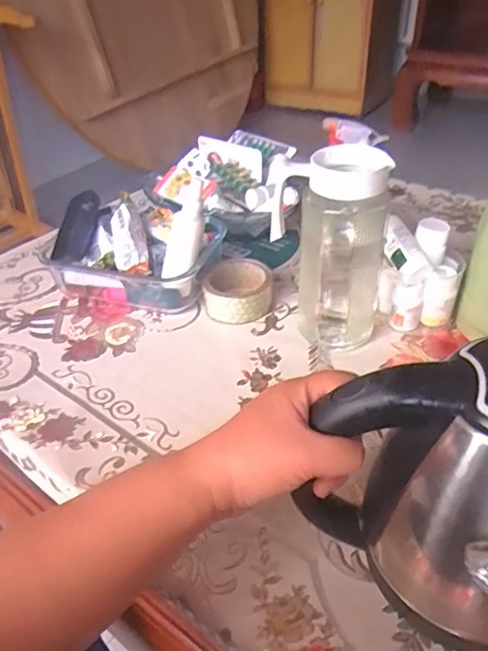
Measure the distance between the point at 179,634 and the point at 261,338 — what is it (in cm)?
32.5

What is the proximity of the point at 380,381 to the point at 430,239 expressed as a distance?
0.349 meters

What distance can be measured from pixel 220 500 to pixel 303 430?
0.210 ft

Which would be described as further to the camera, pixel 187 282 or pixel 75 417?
pixel 187 282

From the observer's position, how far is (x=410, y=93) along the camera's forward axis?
2.555 metres

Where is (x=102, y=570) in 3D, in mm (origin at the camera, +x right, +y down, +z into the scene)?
(-80, 139, 303)

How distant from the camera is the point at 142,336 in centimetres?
65.4

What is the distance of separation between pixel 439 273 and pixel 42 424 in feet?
1.474

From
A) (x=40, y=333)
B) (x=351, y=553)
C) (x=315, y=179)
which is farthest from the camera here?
(x=40, y=333)

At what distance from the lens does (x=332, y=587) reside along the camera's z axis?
40.0 centimetres

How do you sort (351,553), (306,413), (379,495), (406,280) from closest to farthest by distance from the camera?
(306,413), (379,495), (351,553), (406,280)

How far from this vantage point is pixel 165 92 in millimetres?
2187

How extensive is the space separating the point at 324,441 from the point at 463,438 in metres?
0.082

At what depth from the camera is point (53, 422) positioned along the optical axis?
0.544 meters

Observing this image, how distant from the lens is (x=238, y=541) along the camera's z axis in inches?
16.96

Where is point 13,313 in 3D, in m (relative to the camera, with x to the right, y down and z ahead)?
(-0.297, -0.015, 0.702)

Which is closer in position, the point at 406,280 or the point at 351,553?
the point at 351,553

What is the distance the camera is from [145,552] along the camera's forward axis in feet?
1.021

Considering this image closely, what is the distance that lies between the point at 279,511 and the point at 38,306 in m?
0.437

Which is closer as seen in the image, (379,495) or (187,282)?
(379,495)

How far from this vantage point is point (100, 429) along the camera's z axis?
537mm

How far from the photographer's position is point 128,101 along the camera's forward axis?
6.717 feet

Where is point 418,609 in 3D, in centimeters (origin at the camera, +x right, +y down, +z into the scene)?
(12.2, 19.9, 37.4)
